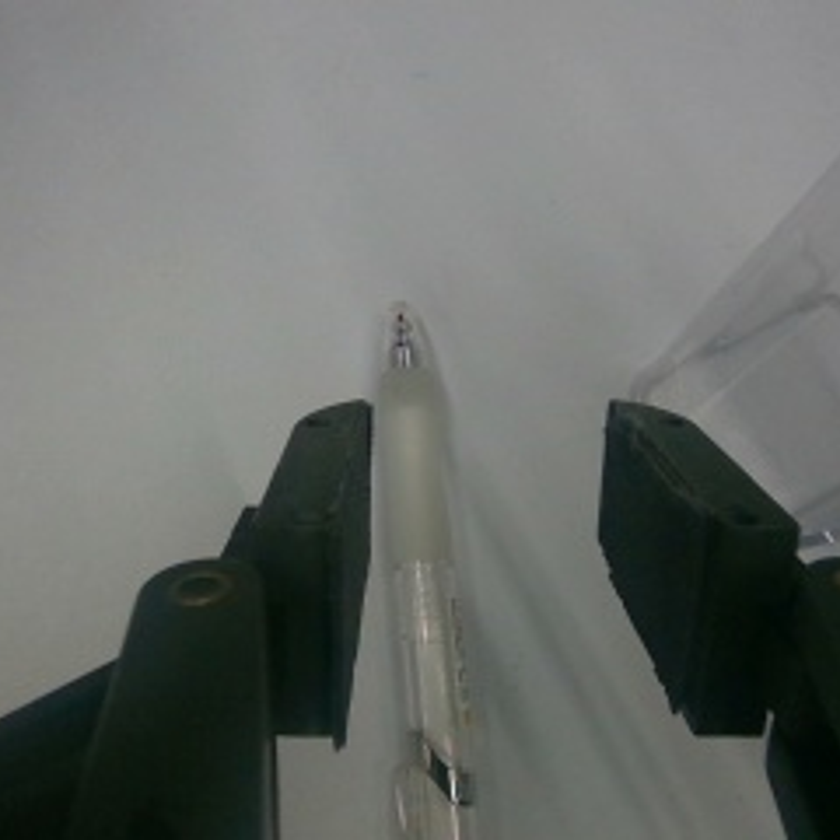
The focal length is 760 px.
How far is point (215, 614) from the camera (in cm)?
6.4
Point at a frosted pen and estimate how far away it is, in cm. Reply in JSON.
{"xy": [432, 782], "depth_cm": 13.9}
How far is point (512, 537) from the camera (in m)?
0.153
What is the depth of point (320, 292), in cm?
16.7
